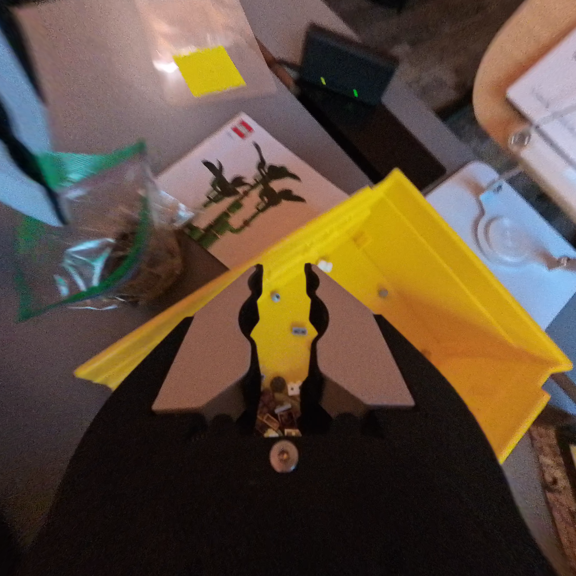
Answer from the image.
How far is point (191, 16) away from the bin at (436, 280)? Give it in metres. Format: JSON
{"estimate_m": 0.514}
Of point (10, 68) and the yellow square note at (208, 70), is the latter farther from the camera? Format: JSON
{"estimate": true}
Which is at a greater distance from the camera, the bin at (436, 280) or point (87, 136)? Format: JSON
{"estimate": "point (87, 136)"}
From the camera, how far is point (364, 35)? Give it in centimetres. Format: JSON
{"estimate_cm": 147.2}
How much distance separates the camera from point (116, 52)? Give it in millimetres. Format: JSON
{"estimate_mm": 329}
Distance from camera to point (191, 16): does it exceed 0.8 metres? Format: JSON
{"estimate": false}
